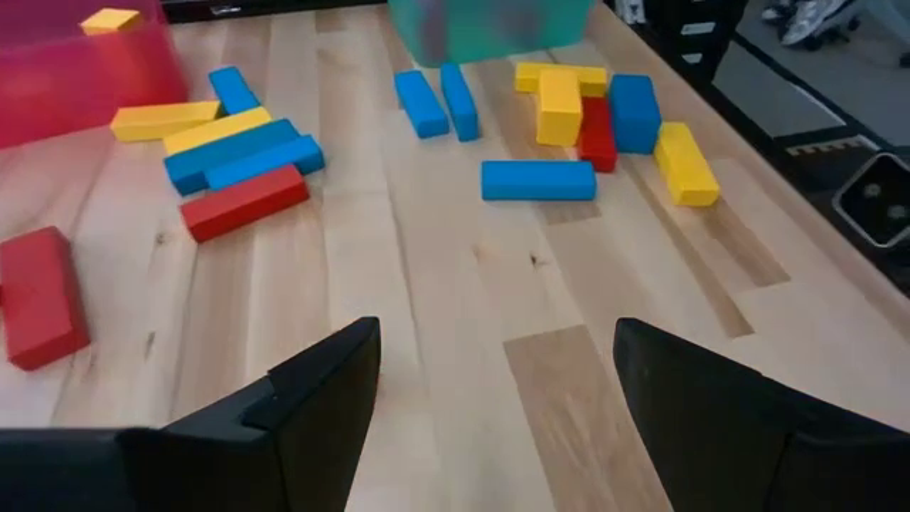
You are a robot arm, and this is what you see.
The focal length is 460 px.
[request] If a vertical line is drawn on the image halfway between the blue block at (519, 179) and the red block at (39, 282), is the blue block at (519, 179) to its right or left?
[reply] right
[request] Seen by the camera, which item is not farther right, the blue block at (519, 179) or the yellow block at (690, 179)?
[reply] the blue block
[request] If a scanner read this picture from top to bottom, which of the yellow block at (690, 179) or the red block at (39, 282) would get scanned last?
[reply] the red block
[request] If a waterline drawn on the image rose steadily from its bottom edge, which of the red block at (39, 282) or the blue block at (519, 179) would it reach last?
[reply] the blue block
[request] To swap the red block at (39, 282) and the yellow block at (690, 179), which way should someone at the camera slide the yellow block at (690, 179), right or left?
[reply] left
